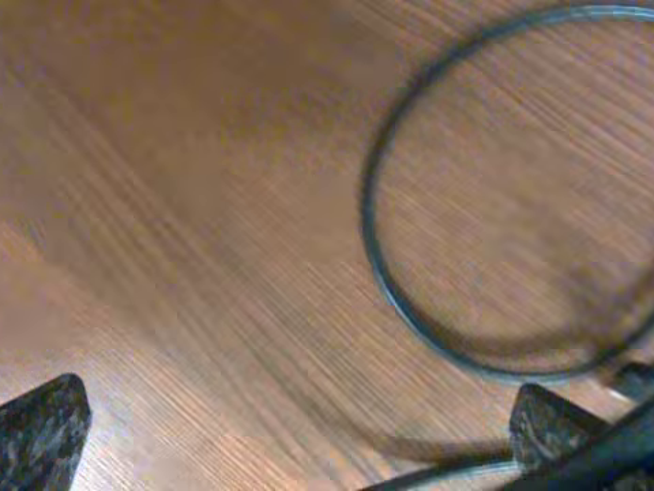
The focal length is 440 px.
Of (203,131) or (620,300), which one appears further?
(203,131)

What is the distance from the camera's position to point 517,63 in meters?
0.192

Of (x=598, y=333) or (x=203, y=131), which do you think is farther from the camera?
(x=203, y=131)

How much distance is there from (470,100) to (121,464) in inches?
8.70

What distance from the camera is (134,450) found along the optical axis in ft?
0.627

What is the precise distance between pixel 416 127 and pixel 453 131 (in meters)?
0.016

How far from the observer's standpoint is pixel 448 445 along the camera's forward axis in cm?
17.9

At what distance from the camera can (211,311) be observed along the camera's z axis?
195 mm

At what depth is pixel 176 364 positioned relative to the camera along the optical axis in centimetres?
19.4

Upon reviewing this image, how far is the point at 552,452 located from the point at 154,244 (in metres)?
0.173

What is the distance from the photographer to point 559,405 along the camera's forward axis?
0.274 feet

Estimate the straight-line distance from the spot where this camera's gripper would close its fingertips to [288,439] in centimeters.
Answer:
10.3

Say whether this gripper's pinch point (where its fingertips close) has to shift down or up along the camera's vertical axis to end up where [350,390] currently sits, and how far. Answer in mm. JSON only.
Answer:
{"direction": "down", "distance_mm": 27}

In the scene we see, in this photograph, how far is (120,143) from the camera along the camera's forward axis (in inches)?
8.19

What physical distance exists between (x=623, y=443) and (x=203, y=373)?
16.0cm

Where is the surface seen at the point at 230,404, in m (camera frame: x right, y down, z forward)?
(-0.042, 0.069, 0.189)

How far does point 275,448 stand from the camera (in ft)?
0.609

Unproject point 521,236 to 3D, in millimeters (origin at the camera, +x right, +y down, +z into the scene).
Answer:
(80, -4, 184)

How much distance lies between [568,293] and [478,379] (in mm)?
50

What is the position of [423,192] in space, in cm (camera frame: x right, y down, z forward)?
(4.1, -2.2, 19.1)

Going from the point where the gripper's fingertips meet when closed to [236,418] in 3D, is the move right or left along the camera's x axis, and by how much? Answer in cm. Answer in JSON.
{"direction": "left", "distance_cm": 3.4}

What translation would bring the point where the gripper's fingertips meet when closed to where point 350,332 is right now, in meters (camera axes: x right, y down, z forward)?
(0.015, 0.003, 0.092)

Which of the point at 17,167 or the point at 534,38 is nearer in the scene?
the point at 534,38

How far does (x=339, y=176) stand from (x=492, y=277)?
0.251 feet

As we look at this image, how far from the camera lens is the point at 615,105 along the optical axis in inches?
7.32
